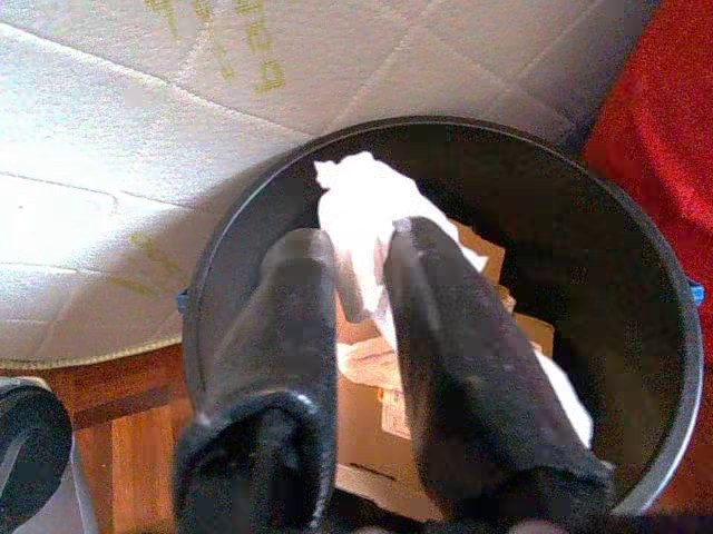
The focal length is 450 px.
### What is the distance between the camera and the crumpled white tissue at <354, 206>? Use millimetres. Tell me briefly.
About 104 millimeters.

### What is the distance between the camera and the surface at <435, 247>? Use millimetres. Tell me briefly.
About 80 millimeters.

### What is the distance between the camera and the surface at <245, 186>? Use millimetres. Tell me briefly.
About 324 millimeters.

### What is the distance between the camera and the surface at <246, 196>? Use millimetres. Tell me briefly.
About 286 millimeters.

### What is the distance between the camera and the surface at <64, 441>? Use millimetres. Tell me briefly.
About 297 millimeters.

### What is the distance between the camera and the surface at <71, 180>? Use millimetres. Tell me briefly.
About 278 millimeters.

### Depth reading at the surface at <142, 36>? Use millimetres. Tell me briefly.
220 millimeters or so.

